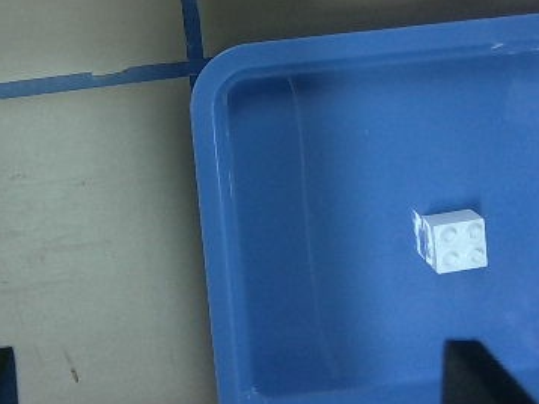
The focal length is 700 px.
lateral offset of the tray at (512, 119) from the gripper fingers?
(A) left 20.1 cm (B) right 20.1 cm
(B)
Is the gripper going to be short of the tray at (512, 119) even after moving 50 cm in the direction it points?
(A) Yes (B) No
(B)
